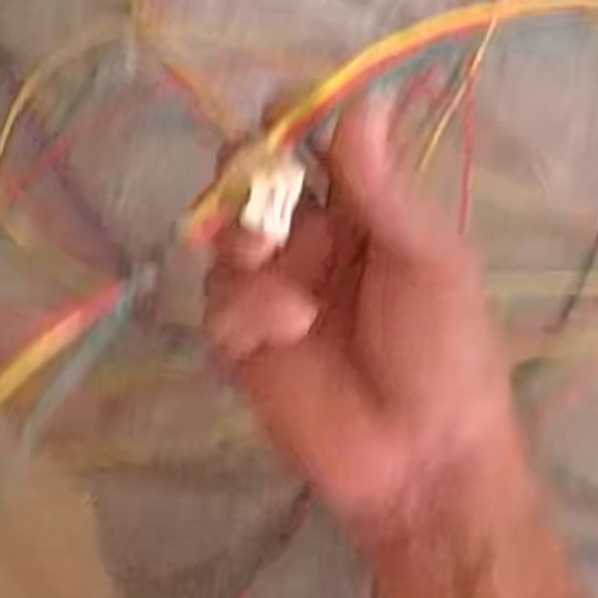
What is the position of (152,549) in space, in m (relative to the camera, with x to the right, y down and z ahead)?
(-0.102, 0.173, 0.779)

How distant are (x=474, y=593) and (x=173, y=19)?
52.6cm

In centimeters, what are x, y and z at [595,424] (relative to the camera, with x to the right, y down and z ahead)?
(20.8, 8.7, 78.3)

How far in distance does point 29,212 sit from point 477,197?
0.311 meters

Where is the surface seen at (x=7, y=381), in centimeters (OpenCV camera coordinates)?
(-7.9, 2.2, 30.0)

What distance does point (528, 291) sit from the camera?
78.3cm

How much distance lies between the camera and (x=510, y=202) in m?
0.777

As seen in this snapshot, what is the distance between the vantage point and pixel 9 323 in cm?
73.0

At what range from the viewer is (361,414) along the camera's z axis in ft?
1.173

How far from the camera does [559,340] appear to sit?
0.787 meters

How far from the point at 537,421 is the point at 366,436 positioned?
458 mm

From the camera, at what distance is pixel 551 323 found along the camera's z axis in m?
0.787

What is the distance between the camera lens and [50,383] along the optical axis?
300 mm

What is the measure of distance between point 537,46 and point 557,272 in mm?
161

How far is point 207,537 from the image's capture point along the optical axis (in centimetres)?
77.7

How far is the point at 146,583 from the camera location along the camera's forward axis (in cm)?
78.0
